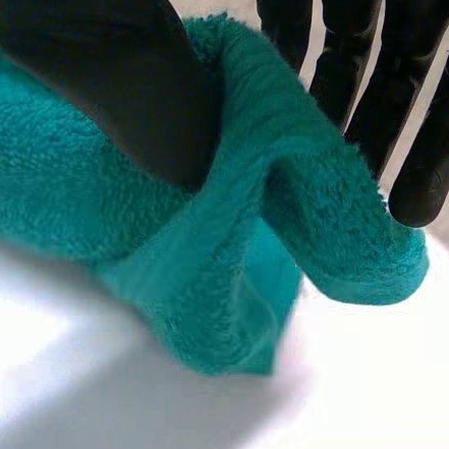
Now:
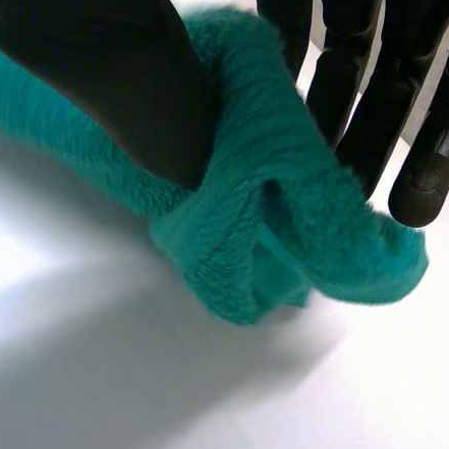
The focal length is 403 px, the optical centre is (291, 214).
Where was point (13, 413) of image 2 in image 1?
out of view
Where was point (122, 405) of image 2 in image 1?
out of view
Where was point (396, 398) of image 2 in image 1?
out of view
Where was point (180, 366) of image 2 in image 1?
out of view
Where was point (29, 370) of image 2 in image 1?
out of view
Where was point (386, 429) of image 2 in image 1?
out of view
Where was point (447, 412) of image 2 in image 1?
out of view
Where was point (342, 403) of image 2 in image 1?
out of view
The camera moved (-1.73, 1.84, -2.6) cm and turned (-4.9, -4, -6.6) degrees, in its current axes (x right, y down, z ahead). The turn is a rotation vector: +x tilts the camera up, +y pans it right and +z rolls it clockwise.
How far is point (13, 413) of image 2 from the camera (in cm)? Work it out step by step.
Same point in image 1: out of view, so can't triangulate
Depth ≈ 14.0 cm
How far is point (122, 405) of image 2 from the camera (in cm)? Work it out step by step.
Same point in image 1: out of view, so can't triangulate
Depth ≈ 16.0 cm
